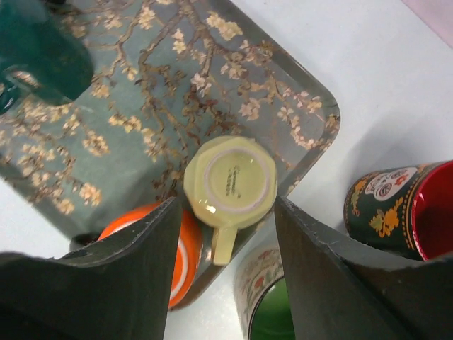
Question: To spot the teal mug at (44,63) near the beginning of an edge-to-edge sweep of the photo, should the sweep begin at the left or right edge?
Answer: Left.

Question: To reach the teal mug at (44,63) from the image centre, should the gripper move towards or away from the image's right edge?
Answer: Away from.

